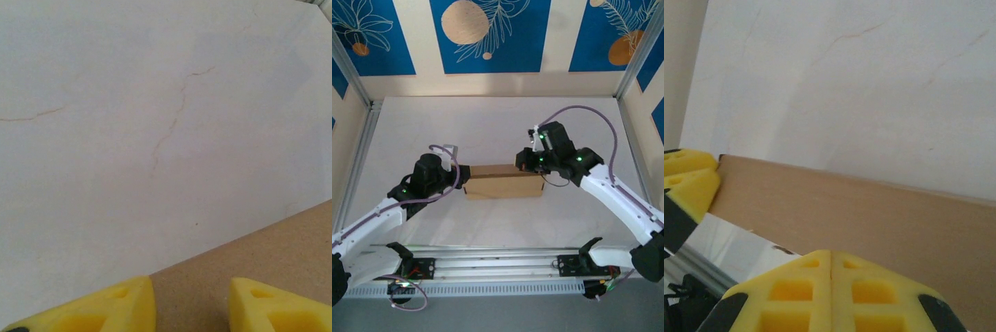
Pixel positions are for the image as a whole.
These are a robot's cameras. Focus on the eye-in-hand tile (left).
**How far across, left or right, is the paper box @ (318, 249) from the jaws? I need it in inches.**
right by 2.1 inches

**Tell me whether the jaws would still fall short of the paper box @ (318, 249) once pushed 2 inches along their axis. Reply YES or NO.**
NO

